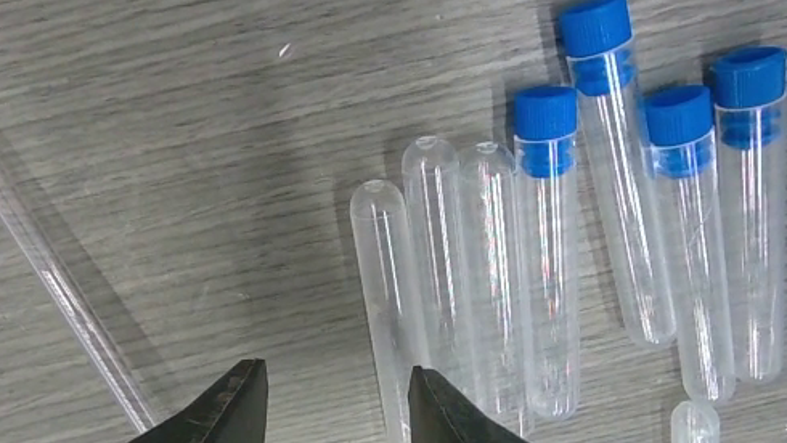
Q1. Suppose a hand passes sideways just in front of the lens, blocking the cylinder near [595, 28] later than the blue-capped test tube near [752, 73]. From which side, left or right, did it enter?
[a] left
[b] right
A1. b

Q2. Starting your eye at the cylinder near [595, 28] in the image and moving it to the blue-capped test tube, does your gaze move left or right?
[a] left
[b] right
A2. b

